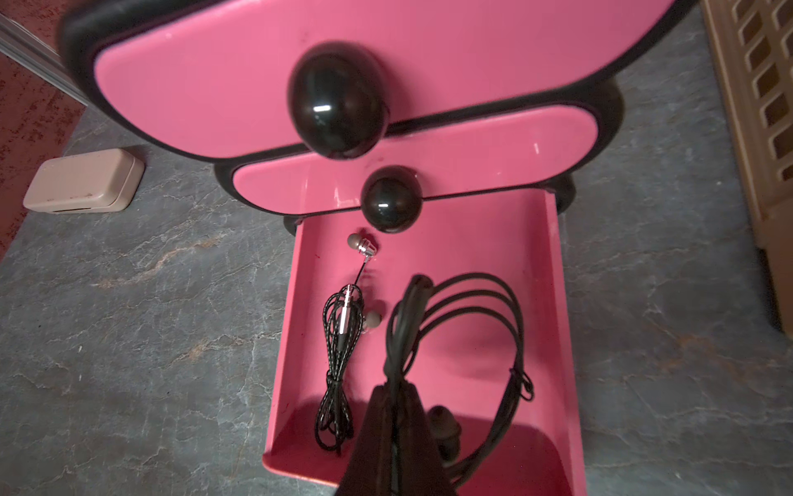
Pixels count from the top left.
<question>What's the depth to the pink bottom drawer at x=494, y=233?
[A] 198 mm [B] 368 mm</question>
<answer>A</answer>
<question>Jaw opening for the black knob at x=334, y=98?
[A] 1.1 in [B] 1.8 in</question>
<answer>A</answer>
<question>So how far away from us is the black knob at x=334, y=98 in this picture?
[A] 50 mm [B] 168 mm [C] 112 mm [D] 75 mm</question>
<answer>D</answer>
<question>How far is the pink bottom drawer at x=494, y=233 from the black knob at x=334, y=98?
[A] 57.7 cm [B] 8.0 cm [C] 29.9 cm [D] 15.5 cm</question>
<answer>D</answer>
